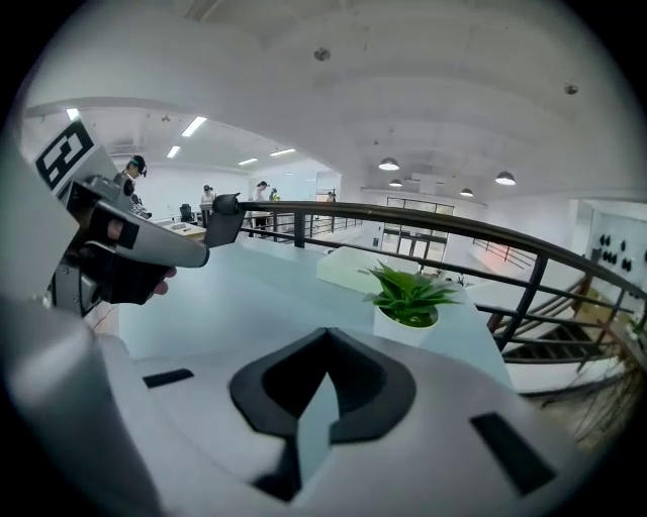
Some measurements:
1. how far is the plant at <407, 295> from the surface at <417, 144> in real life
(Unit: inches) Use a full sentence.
A straight line from the surface at <417, 144> to the plant at <407, 295> would be 211.7 inches long.
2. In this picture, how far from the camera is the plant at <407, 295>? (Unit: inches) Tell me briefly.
The plant at <407, 295> is at a depth of 8.1 inches.
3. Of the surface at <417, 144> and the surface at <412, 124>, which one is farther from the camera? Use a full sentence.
Of the two, the surface at <412, 124> and the surface at <417, 144>, the farther is the surface at <417, 144>.
